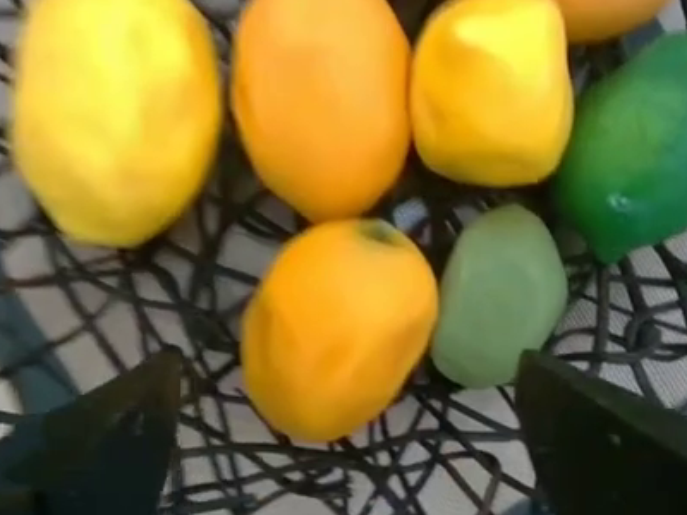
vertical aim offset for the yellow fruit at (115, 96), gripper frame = up by 5 cm
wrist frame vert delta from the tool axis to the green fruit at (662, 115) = up by 4 cm
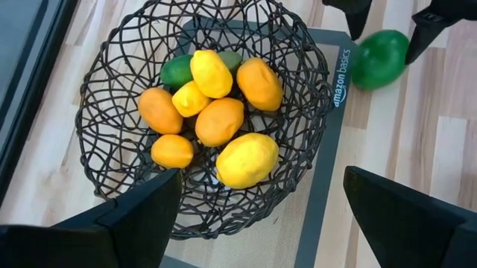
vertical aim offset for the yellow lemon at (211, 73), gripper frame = up by 3 cm
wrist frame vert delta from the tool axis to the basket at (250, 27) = up by 9 cm
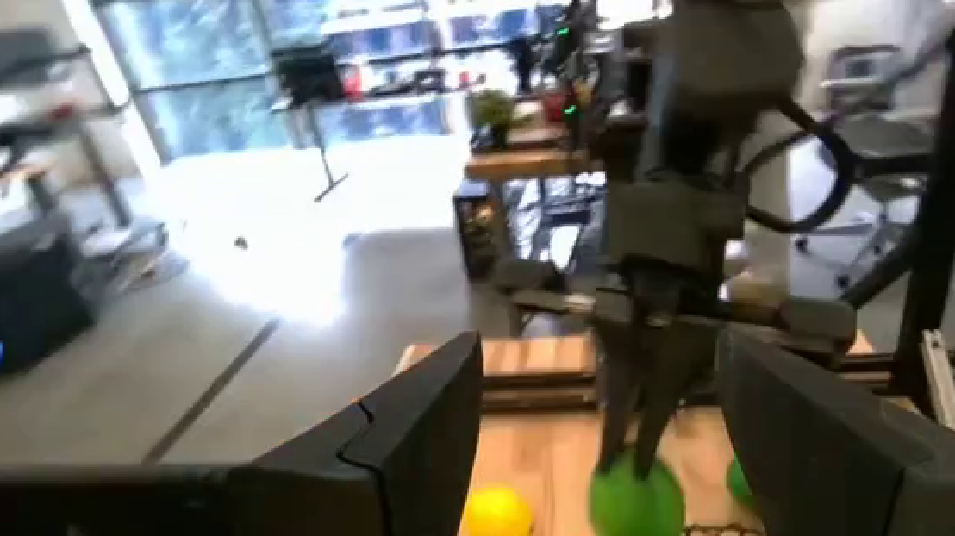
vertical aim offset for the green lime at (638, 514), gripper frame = down by 17 cm
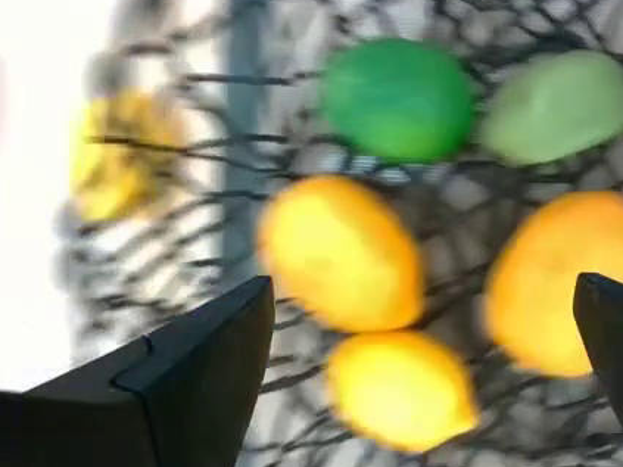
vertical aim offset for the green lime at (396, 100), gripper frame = up by 3 cm
